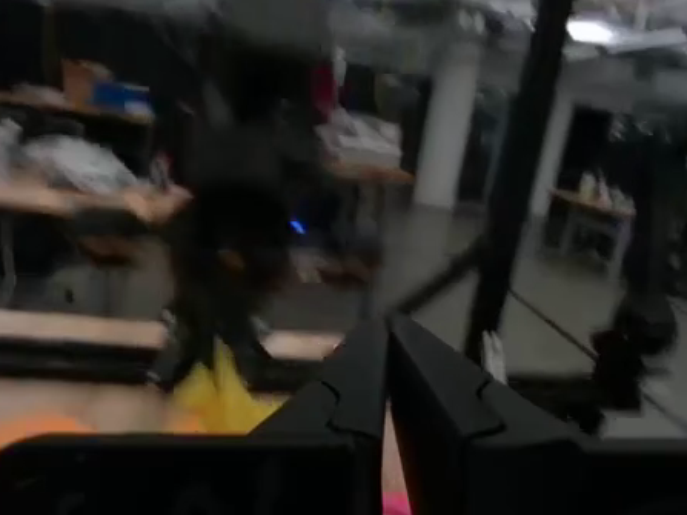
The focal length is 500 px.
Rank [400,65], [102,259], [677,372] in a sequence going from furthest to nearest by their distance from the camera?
1. [400,65]
2. [677,372]
3. [102,259]

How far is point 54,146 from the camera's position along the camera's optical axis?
2.194m

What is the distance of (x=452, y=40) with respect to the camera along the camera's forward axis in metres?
4.618

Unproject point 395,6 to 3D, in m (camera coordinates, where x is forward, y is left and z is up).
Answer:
(4.539, -0.480, 2.300)

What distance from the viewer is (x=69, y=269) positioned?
8.584ft

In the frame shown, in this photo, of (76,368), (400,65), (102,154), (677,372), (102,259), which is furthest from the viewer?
(400,65)

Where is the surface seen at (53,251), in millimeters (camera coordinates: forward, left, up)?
(2325, 1356, 29)

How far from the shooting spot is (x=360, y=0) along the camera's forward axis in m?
4.522

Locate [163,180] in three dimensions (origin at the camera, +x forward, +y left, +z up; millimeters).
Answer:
(2383, 859, 367)

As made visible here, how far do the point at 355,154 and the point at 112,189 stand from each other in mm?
1098

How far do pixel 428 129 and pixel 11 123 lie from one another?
3.574m

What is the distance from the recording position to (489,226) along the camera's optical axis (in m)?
0.626

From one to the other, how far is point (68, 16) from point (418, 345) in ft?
16.367

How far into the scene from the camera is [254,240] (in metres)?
0.289

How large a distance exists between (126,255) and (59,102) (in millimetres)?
4607

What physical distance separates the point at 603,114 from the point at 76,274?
15.010 feet

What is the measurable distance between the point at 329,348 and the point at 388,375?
2.369 ft

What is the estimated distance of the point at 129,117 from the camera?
13.417 feet

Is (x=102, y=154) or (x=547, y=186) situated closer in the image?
(x=102, y=154)

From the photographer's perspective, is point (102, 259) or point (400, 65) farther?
point (400, 65)

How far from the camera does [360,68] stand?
4.664 meters

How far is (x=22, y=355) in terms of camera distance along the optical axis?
2.043 feet

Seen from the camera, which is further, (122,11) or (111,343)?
(122,11)
